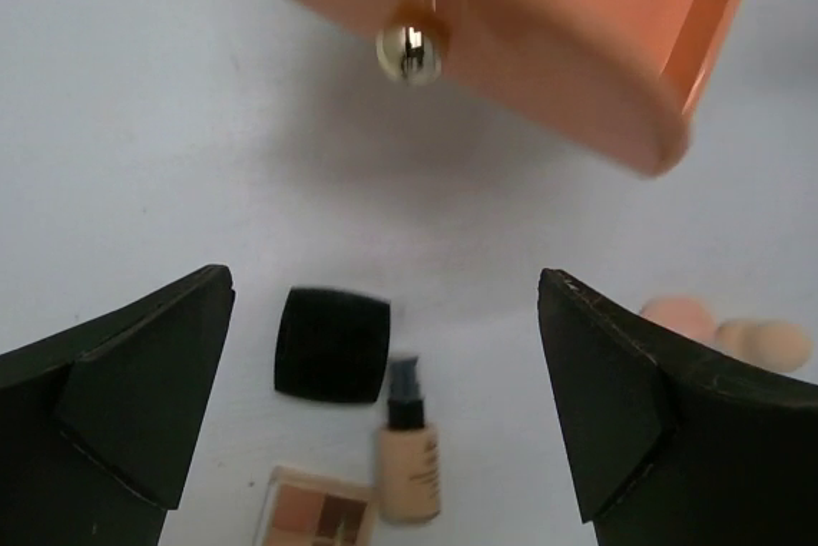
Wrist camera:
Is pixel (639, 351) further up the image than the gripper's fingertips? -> No.
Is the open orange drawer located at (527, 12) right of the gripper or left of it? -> Right.
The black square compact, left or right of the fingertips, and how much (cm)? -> Left 3.8cm.
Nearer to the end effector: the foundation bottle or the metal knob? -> The metal knob.
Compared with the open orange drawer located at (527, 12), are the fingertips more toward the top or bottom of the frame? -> Bottom.
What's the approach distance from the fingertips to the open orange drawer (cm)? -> 5.7cm.
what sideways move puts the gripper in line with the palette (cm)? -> Left 4.4cm.
